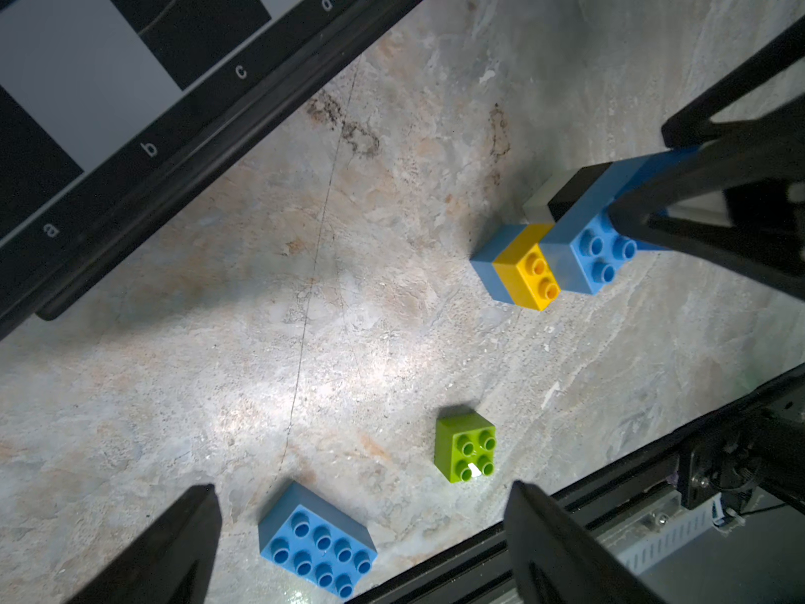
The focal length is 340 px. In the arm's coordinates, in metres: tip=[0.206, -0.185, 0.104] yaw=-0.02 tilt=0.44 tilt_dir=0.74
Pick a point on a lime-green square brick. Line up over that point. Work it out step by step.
Lime-green square brick: at (466, 453)
Where the gripper would land: (303, 376)
Error right in the image ≈ 0.093 m
Error up in the image ≈ -0.049 m
Image right, in the arm's axes = (cos(yaw), sin(yaw)) = (cos(-0.02), sin(-0.02)) = (1.000, -0.020)
Image up, in the arm's axes = (-sin(yaw), cos(yaw)) = (0.020, 1.000)
Move = error right × image right + error up × image up = 0.093 × (1.000, -0.020) + (-0.049) × (0.020, 1.000) = (0.092, -0.051) m
Goal = tip + move = (0.206, -0.185) + (0.092, -0.051) = (0.298, -0.236) m
Length of the move = √(0.092² + (-0.051)²) = 0.105 m
Lined up already (within 0.02 m)? 0.105 ≥ 0.02, so no
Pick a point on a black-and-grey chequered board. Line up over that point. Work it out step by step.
Black-and-grey chequered board: at (14, 104)
Where the gripper would land: (303, 376)
Error right in the image ≈ -0.089 m
Error up in the image ≈ 0.105 m
Image right, in the arm's axes = (cos(yaw), sin(yaw)) = (cos(-0.02), sin(-0.02)) = (1.000, -0.020)
Image up, in the arm's axes = (-sin(yaw), cos(yaw)) = (0.020, 1.000)
Move = error right × image right + error up × image up = -0.089 × (1.000, -0.020) + 0.105 × (0.020, 1.000) = (-0.087, 0.107) m
Goal = tip + move = (0.206, -0.185) + (-0.087, 0.107) = (0.119, -0.078) m
Length of the move = √((-0.087)² + 0.107²) = 0.138 m
Lined up already (within 0.02 m)? 0.138 ≥ 0.02, so no
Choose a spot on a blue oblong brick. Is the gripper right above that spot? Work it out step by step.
Blue oblong brick: at (319, 543)
Where the gripper would land: (303, 376)
Error right in the image ≈ 0.004 m
Error up in the image ≈ -0.082 m
Image right, in the arm's axes = (cos(yaw), sin(yaw)) = (cos(-0.02), sin(-0.02)) = (1.000, -0.020)
Image up, in the arm's axes = (-sin(yaw), cos(yaw)) = (0.020, 1.000)
Move = error right × image right + error up × image up = 0.004 × (1.000, -0.020) + (-0.082) × (0.020, 1.000) = (0.002, -0.082) m
Goal = tip + move = (0.206, -0.185) + (0.002, -0.082) = (0.208, -0.267) m
Length of the move = √(0.002² + (-0.082)²) = 0.082 m
Lined up (within 0.02 m)? 0.082 ≥ 0.02, so no
